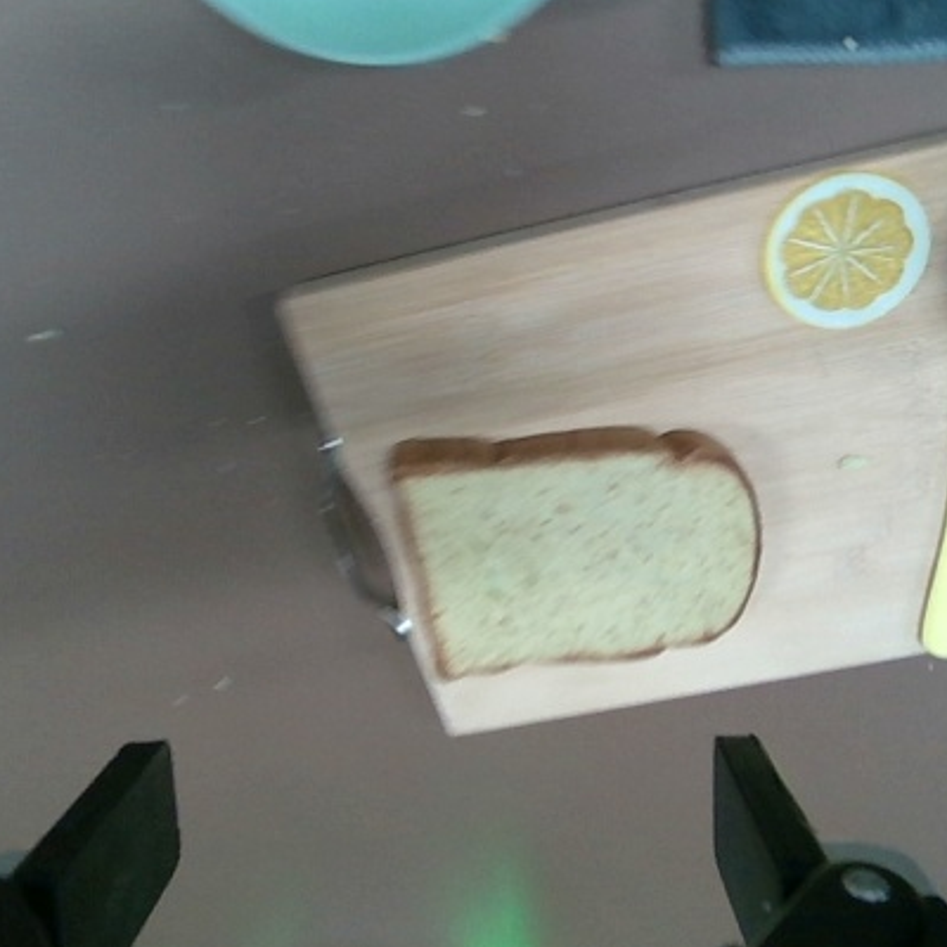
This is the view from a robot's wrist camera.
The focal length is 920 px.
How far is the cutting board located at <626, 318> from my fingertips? ~21.2 cm
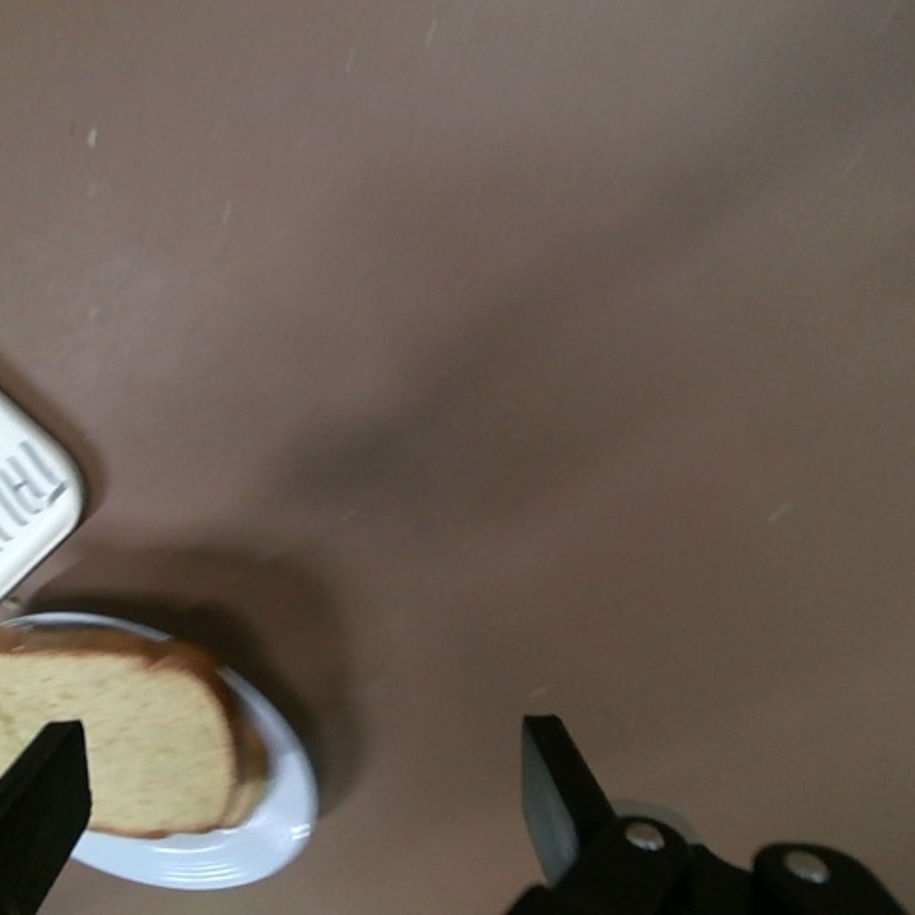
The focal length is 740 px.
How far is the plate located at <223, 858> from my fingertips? ~34.4 cm
